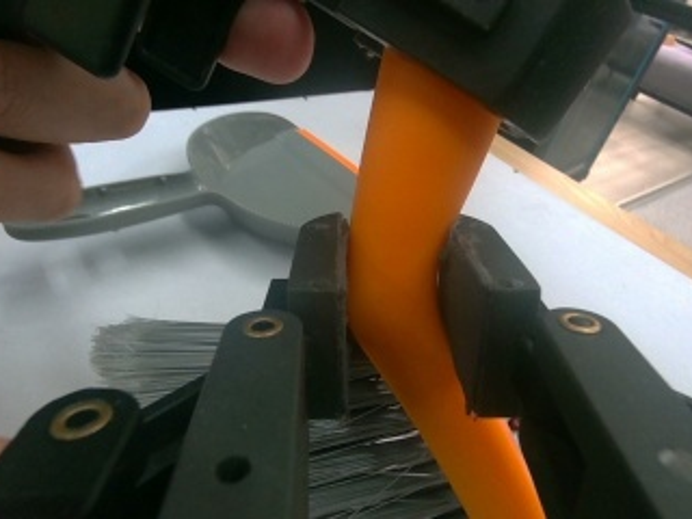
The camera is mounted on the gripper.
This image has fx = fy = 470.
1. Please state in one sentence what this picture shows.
The picture shows a dark gripper with its jaws on either side of an orange handle, above a white surface on which grey bristles and a grey object with a handle are visible.
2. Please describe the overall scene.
Two dark gripper jaws are positioned on either side of a bent orange handle above a white tabletop with a wooden edge. Grey bristles are visible beneath the jaws, and a grey utensil-like object with a rounded end and a handle lies behind them. A person's fingers appear at the upper left, next to dark equipment.
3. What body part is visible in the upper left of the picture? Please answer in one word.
Hand
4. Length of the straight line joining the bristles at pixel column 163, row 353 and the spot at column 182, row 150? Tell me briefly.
About 203 millimeters.
